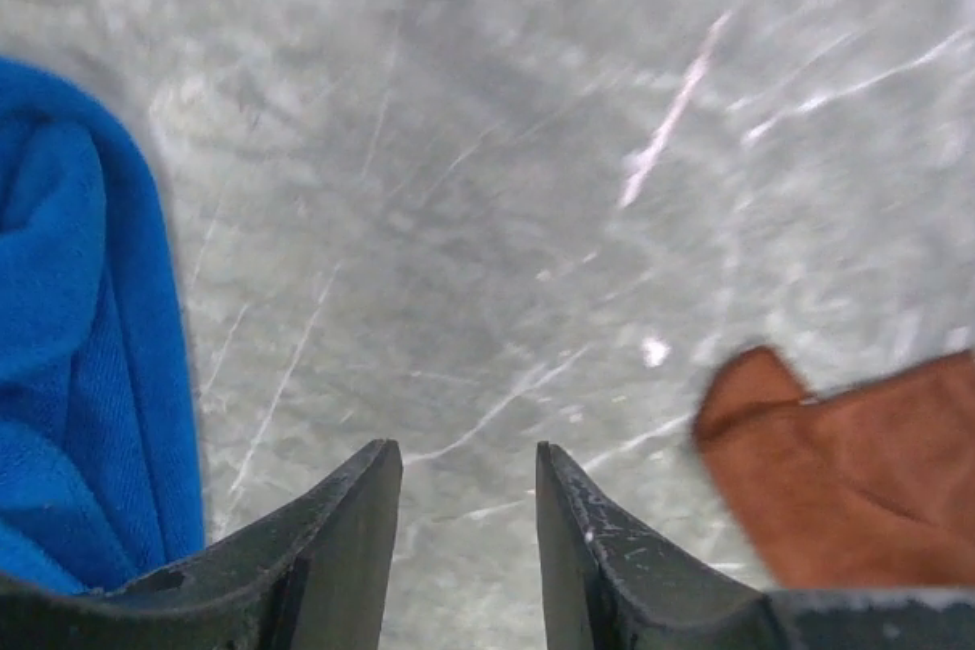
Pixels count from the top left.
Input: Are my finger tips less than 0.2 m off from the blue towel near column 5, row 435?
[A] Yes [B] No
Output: A
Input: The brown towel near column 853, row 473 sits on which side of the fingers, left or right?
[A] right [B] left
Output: A
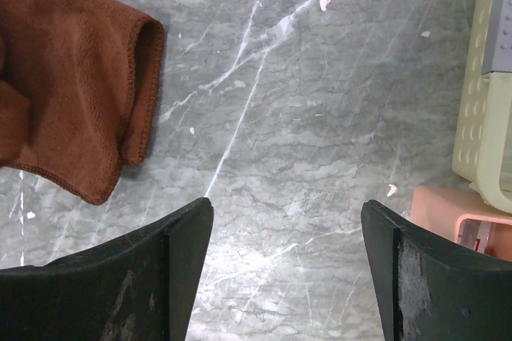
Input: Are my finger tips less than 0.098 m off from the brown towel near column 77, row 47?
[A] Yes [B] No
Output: B
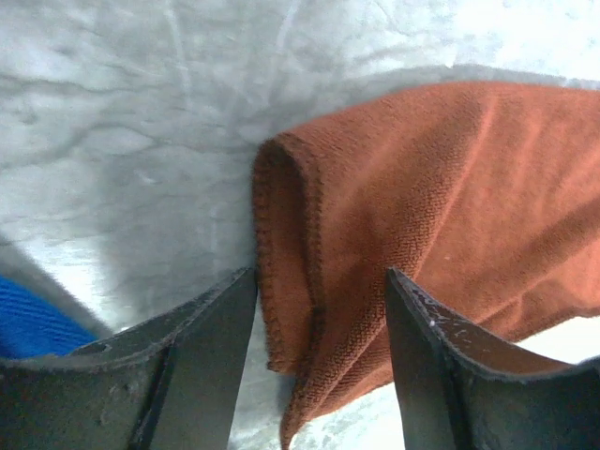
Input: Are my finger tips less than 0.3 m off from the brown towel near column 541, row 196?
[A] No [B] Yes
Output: B
